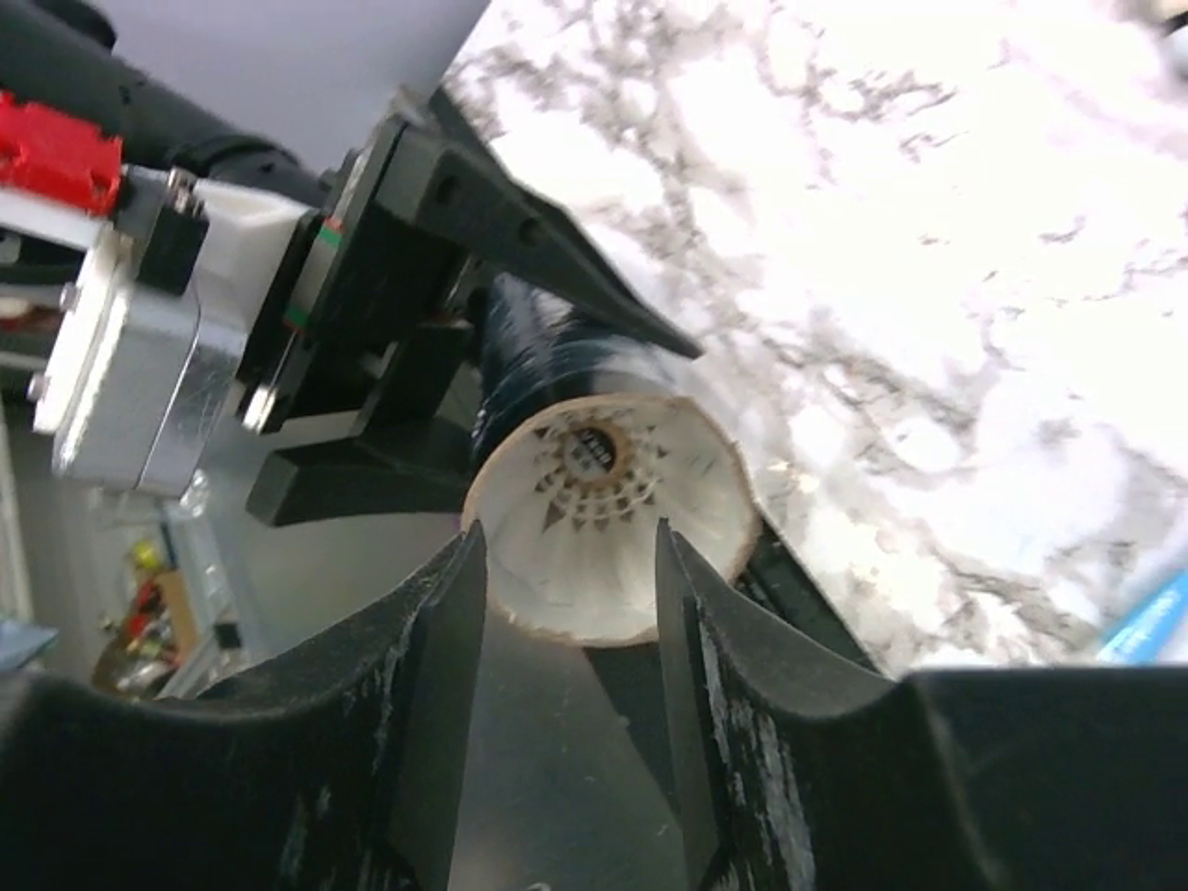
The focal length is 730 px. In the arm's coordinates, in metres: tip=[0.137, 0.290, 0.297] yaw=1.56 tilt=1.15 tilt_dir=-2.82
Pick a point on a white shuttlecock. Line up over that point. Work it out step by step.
White shuttlecock: pixel (570, 496)
Spot straight below the gripper: (917, 559)
Gap right in the picture ≈ -0.024 m
Gap up in the picture ≈ 0.014 m
Picture right, in the arm's axes = (cos(yaw), sin(yaw)) = (cos(1.56), sin(1.56)) = (0.011, 1.000)
Picture up, in the arm's axes = (-sin(yaw), cos(yaw)) = (-1.000, 0.011)
Move = gap right × picture right + gap up × picture up = -0.024 × (0.011, 1.000) + 0.014 × (-1.000, 0.011) = (-0.014, -0.024) m
Goal = tip + move = (0.137, 0.290) + (-0.014, -0.024) = (0.123, 0.266) m
Distance to move = √((-0.014)² + (-0.024)²) = 0.028 m
Lined up before the move (within 0.02 m)? 0.028 ≥ 0.02, so no
